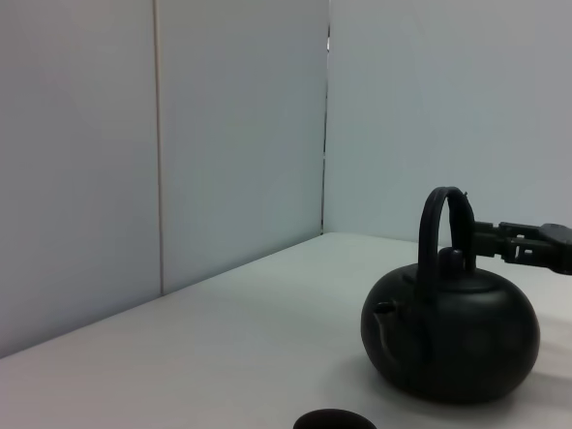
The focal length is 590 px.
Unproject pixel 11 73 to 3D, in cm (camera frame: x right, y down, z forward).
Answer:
(-22.4, -11.5, 48.4)

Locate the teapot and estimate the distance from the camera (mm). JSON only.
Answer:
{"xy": [452, 337], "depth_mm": 413}

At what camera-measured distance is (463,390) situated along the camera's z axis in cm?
42.1

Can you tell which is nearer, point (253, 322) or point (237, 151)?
point (253, 322)

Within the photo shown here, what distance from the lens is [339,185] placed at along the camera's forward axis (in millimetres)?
1015

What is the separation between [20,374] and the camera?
48.3 cm

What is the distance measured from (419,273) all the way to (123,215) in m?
0.326

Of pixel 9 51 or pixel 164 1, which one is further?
pixel 164 1

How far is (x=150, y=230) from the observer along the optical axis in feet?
2.140

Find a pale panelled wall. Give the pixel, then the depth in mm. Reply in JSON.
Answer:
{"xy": [221, 129], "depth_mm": 742}

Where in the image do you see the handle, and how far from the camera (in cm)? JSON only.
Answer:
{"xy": [430, 231], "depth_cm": 42.6}

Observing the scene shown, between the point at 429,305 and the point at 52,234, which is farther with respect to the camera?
the point at 52,234

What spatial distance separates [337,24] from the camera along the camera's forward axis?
38.04 inches

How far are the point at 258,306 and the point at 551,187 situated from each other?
474 mm

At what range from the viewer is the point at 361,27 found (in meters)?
0.947

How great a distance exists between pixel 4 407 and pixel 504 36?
766 millimetres

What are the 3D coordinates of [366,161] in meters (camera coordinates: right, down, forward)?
(0.134, -0.089, 0.983)

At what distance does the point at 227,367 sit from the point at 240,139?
1.191ft

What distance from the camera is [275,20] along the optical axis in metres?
0.821

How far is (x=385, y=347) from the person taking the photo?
16.26 inches
